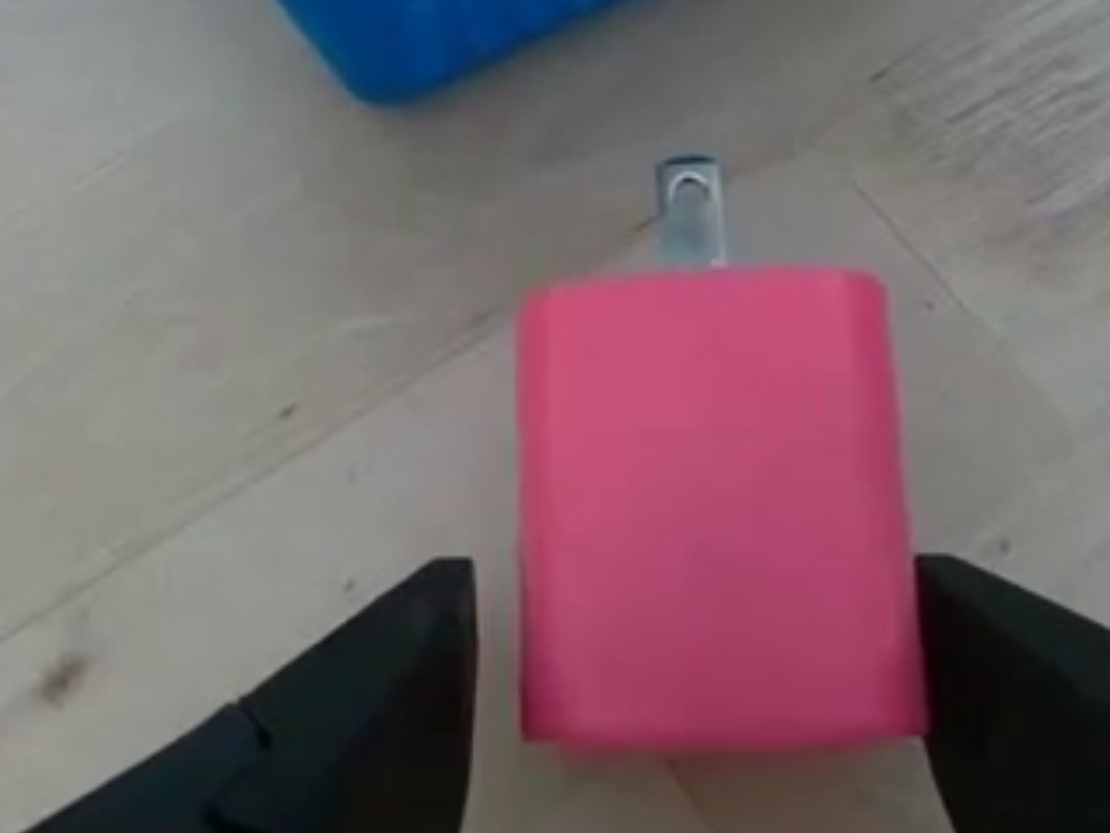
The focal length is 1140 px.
Prompt: How wide does the pink plug adapter measure? Tell me briefly.
Response: Somewhere near 2.9 cm.

Prompt: Which has the larger depth value, the metal prong or the pink plug adapter? Tell me briefly.
Response: It's the metal prong.

